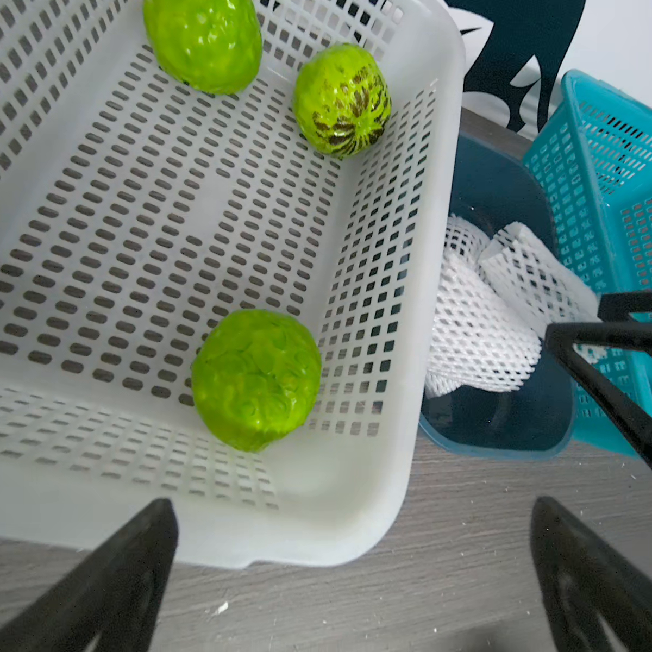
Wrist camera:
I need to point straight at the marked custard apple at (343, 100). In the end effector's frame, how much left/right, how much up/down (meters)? The gripper should go 0.001 meters left and 0.098 meters up.
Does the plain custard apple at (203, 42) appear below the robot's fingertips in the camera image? No.
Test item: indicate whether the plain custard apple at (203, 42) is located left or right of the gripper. Pretty sure it's left.
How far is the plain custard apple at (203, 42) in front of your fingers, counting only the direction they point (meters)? 0.219 meters along the approach axis.
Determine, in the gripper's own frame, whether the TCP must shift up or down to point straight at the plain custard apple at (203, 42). In the gripper's frame, pointing straight at the plain custard apple at (203, 42) requires the gripper to move up.
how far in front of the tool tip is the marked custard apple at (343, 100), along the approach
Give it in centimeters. Approx. 23.3 centimeters.
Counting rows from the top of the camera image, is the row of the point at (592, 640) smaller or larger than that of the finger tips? The row number is larger for the point at (592, 640).
